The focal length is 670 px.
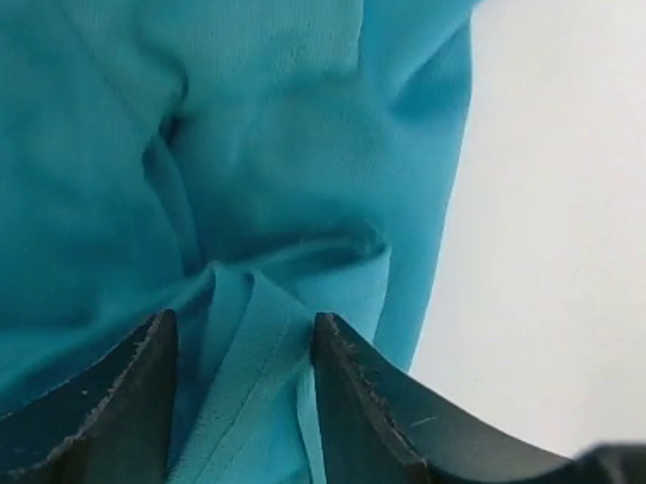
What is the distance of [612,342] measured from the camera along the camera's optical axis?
0.765ft

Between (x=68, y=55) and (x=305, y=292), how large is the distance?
7.7 centimetres

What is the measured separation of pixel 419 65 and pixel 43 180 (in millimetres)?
93

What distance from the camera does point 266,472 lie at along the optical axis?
17.5 centimetres

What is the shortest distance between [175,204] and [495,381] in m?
0.130

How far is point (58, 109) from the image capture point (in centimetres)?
14.5

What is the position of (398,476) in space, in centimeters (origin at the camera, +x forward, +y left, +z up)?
(6.7, -0.7, -2.4)

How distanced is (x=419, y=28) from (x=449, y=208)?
5.9 centimetres

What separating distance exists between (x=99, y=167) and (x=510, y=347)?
145 mm

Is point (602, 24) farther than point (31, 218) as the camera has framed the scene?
Yes

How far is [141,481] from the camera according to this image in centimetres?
9.9

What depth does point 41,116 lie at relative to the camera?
14.5 cm

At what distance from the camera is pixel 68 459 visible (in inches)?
2.69

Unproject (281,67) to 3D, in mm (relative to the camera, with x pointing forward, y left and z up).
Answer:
(148, 9, 39)

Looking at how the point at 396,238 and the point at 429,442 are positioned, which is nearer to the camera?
the point at 429,442

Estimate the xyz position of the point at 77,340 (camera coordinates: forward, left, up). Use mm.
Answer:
(154, 59, -24)

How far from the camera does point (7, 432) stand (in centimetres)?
7.8

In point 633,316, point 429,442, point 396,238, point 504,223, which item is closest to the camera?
point 429,442

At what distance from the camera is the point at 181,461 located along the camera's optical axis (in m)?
0.153

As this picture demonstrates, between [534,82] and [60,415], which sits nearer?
[60,415]

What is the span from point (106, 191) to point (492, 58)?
0.108 m

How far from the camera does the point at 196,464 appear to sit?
157 millimetres

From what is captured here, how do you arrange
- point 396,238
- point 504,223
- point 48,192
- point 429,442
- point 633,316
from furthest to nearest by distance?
point 633,316
point 504,223
point 396,238
point 48,192
point 429,442
